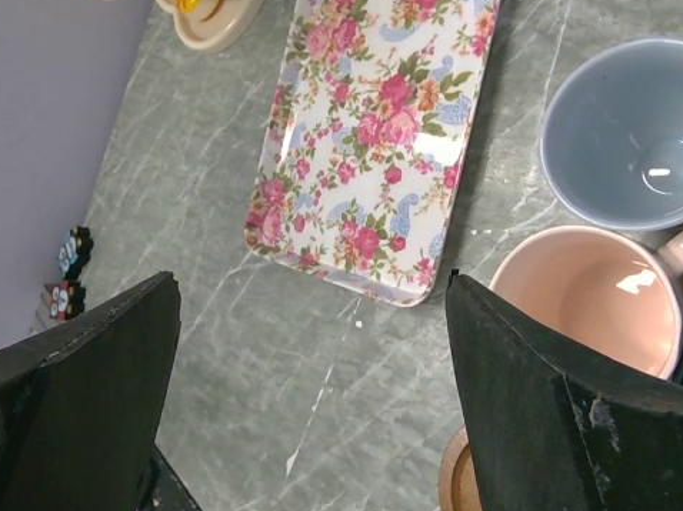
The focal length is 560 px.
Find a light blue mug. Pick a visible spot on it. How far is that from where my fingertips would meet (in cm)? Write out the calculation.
Where the fingertips would meet: at (312, 285), depth: about 14.9 cm
Light blue mug: at (650, 133), depth: about 29.0 cm
Ahead = object depth - fingertip depth = 29.0 - 14.9 = 14.1 cm
Right of the fingertips: about 17.1 cm
Down from the fingertips: about -6.1 cm
Straight-line distance = sqrt(ahead^2 + right^2 + down^2) = sqrt(14.1^2 + 17.1^2 + (-6.1)^2) = 23.0 cm
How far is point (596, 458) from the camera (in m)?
0.06
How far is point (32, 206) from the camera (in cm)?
79.4
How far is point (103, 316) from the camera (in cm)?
11.0
